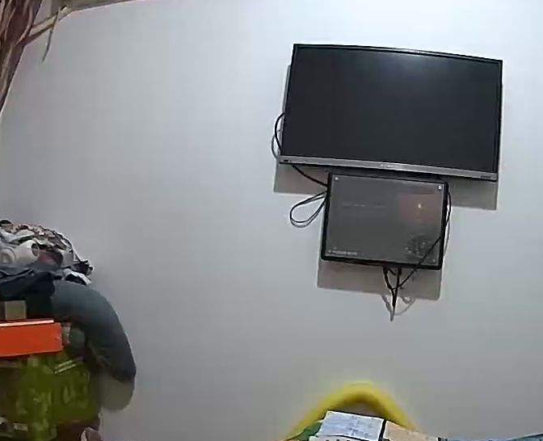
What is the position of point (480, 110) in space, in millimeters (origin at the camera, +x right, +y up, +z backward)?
(681, 393, -1545)

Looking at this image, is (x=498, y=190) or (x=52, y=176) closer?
(x=498, y=190)

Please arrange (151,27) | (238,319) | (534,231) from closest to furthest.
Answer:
(534,231), (238,319), (151,27)

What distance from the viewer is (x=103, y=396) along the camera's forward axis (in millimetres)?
1839

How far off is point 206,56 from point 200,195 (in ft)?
1.81

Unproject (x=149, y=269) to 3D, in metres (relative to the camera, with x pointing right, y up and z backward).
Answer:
(-0.464, -0.170, -1.832)

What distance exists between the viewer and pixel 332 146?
5.381 feet

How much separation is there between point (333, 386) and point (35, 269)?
111.9 cm

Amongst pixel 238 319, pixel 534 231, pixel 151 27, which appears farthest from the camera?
pixel 151 27

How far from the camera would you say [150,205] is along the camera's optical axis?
6.078 ft

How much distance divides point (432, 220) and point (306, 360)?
64.7 centimetres

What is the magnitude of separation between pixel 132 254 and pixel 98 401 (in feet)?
1.95

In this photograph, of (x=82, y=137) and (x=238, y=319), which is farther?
(x=82, y=137)

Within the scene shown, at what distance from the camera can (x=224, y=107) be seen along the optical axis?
182.2cm

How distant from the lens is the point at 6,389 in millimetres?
1410

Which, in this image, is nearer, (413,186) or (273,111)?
(413,186)

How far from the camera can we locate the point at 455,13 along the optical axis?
166.3 centimetres

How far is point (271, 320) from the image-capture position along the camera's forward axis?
1714 millimetres

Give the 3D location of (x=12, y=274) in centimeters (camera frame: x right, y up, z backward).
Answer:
(-89.6, -14.1, -153.5)

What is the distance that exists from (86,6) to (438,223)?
71.44 inches

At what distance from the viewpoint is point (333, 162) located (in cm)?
163.5

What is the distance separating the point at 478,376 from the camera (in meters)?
1.53

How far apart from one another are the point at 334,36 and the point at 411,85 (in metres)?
0.36
